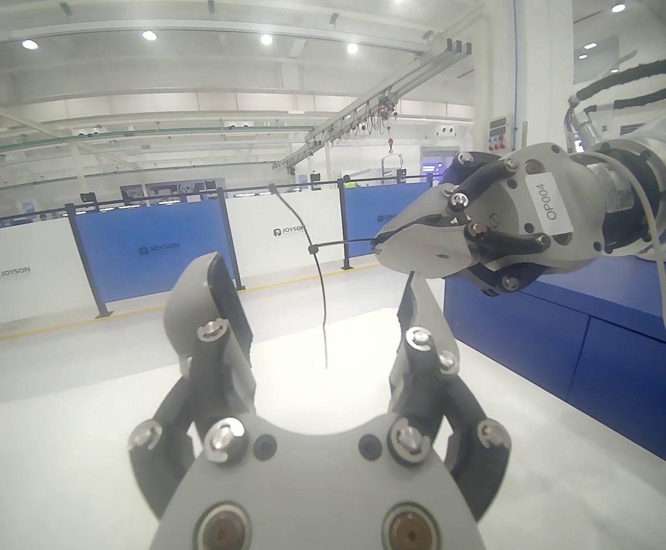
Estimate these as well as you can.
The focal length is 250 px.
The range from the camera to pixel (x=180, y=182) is 454.5 cm.
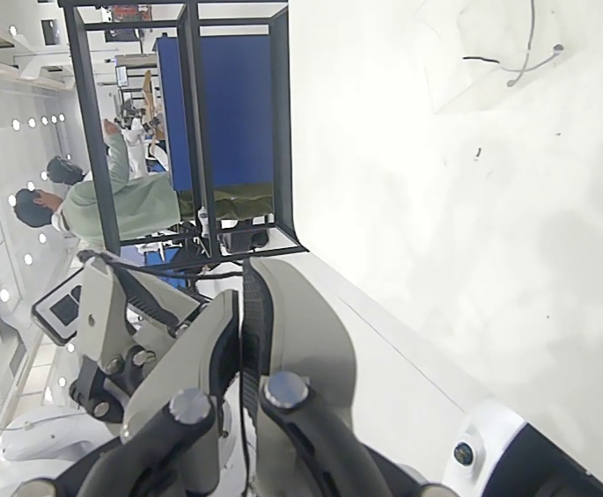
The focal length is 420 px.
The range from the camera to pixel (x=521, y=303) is 37.0 cm.
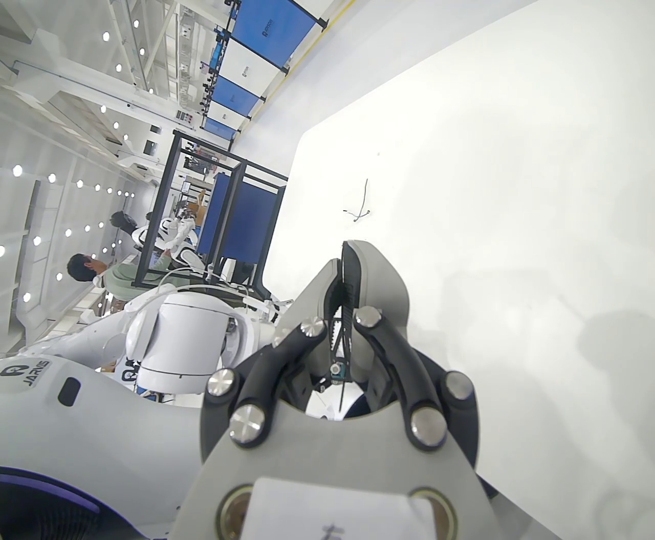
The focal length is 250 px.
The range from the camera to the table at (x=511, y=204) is 28.5 cm.
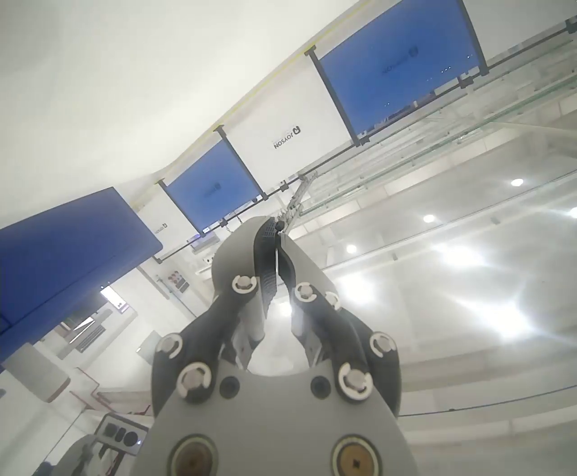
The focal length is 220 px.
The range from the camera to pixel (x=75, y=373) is 504.0 cm.
